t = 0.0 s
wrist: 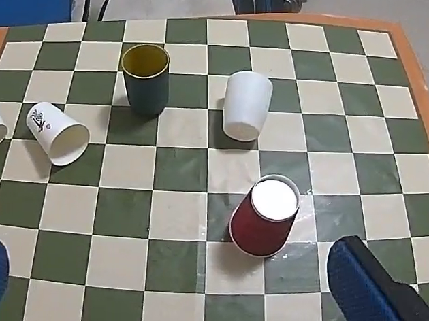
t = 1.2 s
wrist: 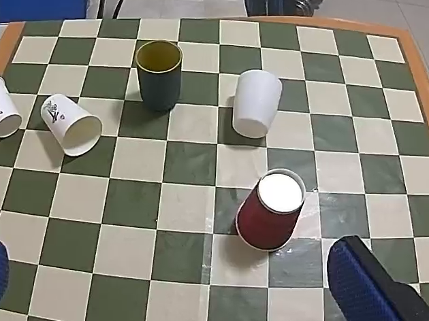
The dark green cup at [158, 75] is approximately 0.066 meters in width.
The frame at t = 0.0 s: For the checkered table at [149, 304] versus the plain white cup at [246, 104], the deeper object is the plain white cup.
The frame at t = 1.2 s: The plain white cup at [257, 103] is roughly 0.071 meters across.
